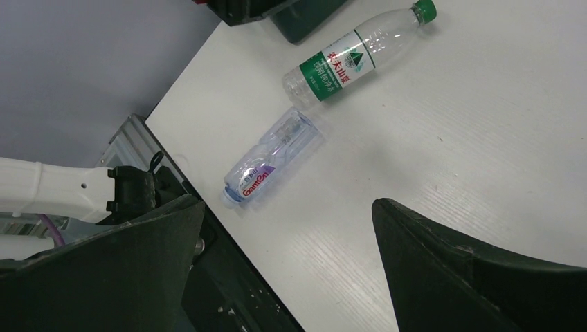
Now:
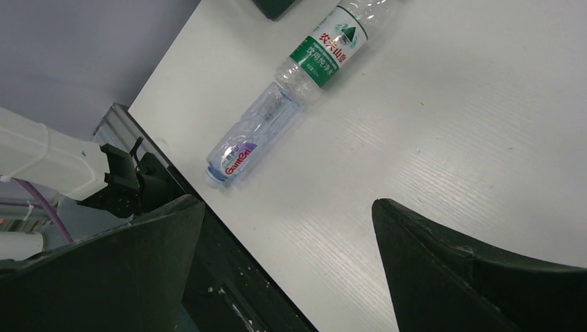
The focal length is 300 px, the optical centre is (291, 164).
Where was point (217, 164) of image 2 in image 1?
[234, 186]
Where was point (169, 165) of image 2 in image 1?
[184, 180]
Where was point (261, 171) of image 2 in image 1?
[276, 193]
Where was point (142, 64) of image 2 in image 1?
[161, 77]
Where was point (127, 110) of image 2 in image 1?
[144, 121]
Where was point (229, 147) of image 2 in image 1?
[247, 169]
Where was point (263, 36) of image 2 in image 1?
[284, 58]
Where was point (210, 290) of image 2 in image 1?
[220, 310]
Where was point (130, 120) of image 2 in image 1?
[147, 132]
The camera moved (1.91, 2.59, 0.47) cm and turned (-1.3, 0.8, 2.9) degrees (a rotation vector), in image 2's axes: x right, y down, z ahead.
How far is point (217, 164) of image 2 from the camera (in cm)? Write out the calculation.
Match in image 1: (234, 186)
Lens distortion: small
With the camera's turn undone = (234, 186) rotated by (1.3, -0.8, -2.9) degrees = (231, 182)
Parallax in y = 182 - 164 = 18 px
Pixels from centre = 182 - 164 = 18 px
Depth = (focal length * move down - pixels from centre * move ahead) / parallax = (300 * 2.59 - 18 * 0.47) / 18 = (777 - 8.46) / 18 = 768.54 / 18 = 42.7 cm
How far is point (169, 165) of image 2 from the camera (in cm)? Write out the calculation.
Match in image 1: (184, 180)
Lens distortion: small
With the camera's turn undone = (184, 180) rotated by (1.3, -0.8, -2.9) degrees = (180, 179)
Parallax in y = 179 - 165 = 14 px
Pixels from centre = 179 - 164 = 15 px
Depth = (focal length * move down - pixels from centre * move ahead) / parallax = (300 * 2.59 - 15 * 0.47) / 14 = (777 - 7.05) / 14 = 769.95 / 14 = 55.0 cm
